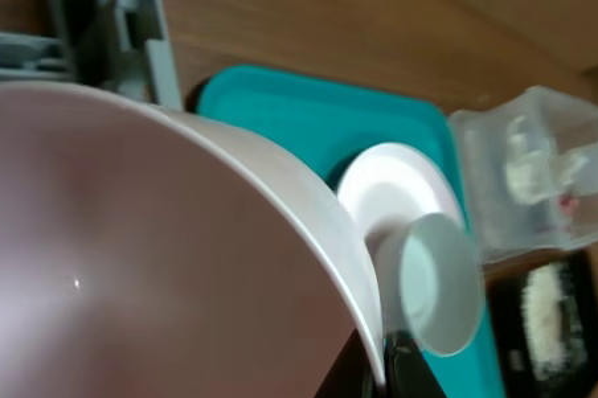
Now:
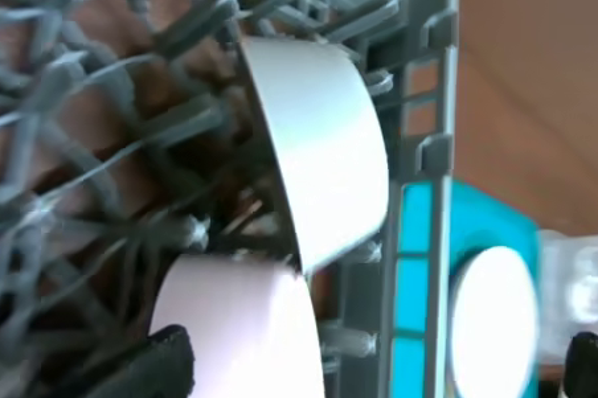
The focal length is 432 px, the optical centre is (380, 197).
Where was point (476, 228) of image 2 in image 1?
[344, 131]
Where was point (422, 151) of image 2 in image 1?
[127, 19]
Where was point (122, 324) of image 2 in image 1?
out of view
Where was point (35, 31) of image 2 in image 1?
out of view
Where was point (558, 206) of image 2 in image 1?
[469, 83]
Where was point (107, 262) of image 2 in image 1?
out of view
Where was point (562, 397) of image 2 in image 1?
[520, 292]
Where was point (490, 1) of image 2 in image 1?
out of view
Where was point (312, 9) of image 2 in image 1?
out of view
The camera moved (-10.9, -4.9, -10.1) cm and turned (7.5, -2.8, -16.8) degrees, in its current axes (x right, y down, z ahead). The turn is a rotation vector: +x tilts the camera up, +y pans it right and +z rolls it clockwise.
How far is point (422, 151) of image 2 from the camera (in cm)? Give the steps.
Match in image 1: (127, 19)
Lens distortion: small
Corrected for the turn = (127, 19) rotated by (-7.5, 2.8, 16.8) degrees = (216, 28)
Disparity in x = 216 - 422 = -206 px
Pixels from centre = 216 - 380 = -164 px
Depth = (focal length × move right - pixels from centre × move ahead) / disparity = (432 × (-10.9) - (-164) × (-10.1)) / (-206) = (-4708.8 - 1656.4) / (-206) = -6365.2 / (-206) = 30.9 cm
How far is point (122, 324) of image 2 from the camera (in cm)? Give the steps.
Match in image 1: out of view, so can't triangulate
Depth ≈ 22.0 cm
